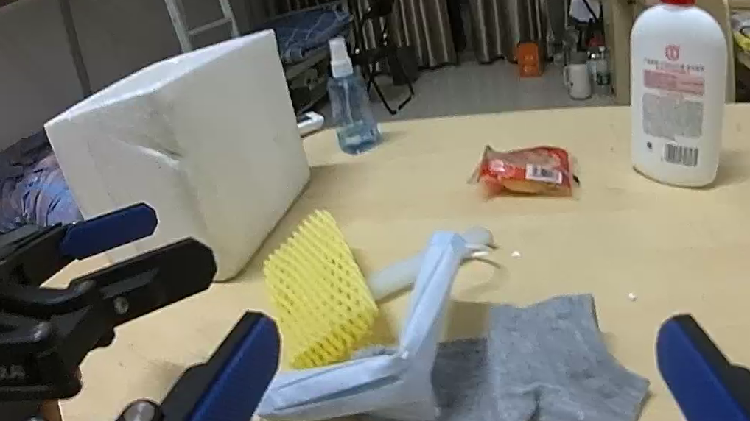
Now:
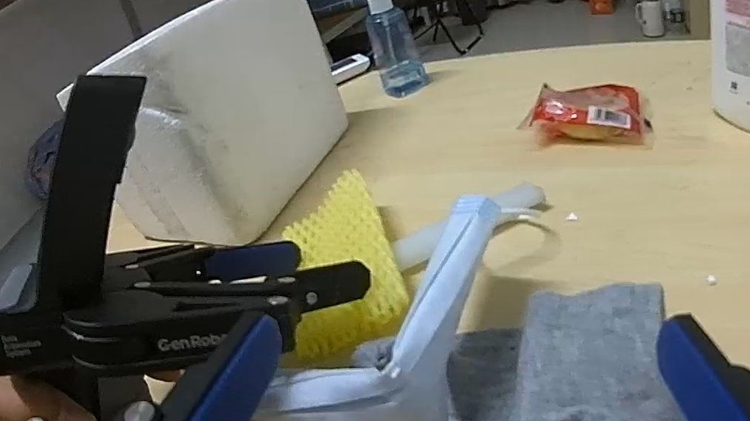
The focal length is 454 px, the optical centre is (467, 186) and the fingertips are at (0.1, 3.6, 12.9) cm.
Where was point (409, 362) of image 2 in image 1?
[414, 348]
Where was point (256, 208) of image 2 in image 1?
[238, 247]
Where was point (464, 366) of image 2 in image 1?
[443, 366]
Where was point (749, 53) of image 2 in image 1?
[662, 118]
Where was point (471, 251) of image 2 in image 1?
[448, 272]
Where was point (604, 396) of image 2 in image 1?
[556, 376]
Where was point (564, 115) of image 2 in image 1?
[506, 172]
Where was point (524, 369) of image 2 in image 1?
[493, 359]
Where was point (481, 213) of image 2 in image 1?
[453, 244]
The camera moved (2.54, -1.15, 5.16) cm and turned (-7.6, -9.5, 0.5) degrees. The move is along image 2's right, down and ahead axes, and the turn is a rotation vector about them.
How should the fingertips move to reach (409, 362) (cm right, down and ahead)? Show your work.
In image 1: (414, 348)
Lens distortion: small
Corrected for the turn = (414, 348) rotated by (7.6, 9.5, -0.5) degrees = (491, 282)
Shift in x = 491 - 409 = 82 px
Pixels from centre = 491 - 467 = 24 px
Depth = (focal length × move right - pixels from centre × move ahead) / shift = (454 × 2.54 - 24 × 5.16) / 82 = (1153.16 - 123.84) / 82 = 1029.32 / 82 = 12.6 cm
Right of the camera ≈ -1.7 cm
Down from the camera ≈ 5.2 cm
Offset = (right, down, depth) - fingertips = (-1.7, 5.2, 12.6) - (0.1, 3.6, 12.9) = (-1.8, 1.6, -0.3) cm
Between the fingers? maybe
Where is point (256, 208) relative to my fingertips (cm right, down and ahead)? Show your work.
In image 1: (238, 247)
Lens distortion: too large to triangulate
Depth ≈ 29.3 cm
Right of the camera ≈ -14.7 cm
Down from the camera ≈ 1.6 cm
Offset = (right, down, depth) - fingertips = (-14.7, 1.6, 29.3) - (0.1, 3.6, 12.9) = (-14.8, -2.0, 16.4) cm
Between the fingers? no
